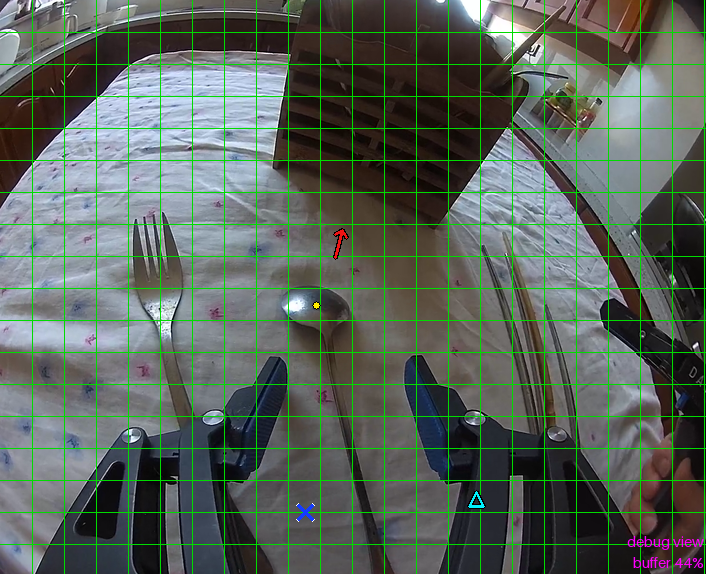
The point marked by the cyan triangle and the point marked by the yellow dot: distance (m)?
about 0.118 m

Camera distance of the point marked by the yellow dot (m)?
about 0.149 m

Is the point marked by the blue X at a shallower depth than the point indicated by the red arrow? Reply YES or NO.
YES

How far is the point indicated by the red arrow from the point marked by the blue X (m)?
about 0.163 m

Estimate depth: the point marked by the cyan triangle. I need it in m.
about 0.047 m

